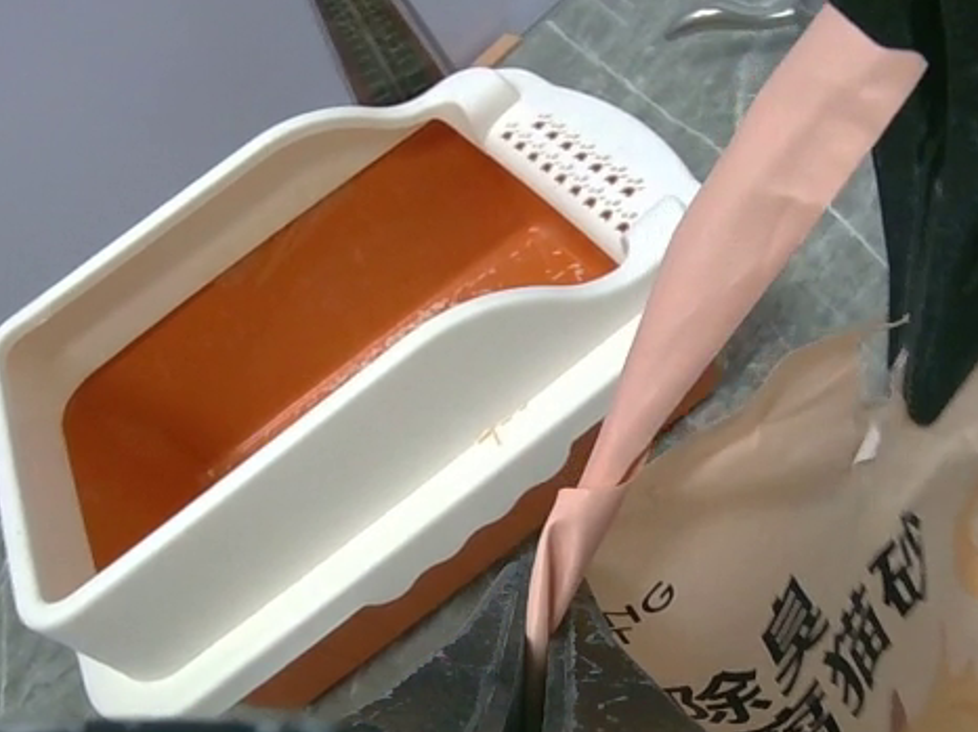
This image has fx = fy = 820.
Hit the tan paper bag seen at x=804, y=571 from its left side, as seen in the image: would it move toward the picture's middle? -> no
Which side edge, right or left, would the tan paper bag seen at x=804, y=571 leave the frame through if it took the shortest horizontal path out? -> right
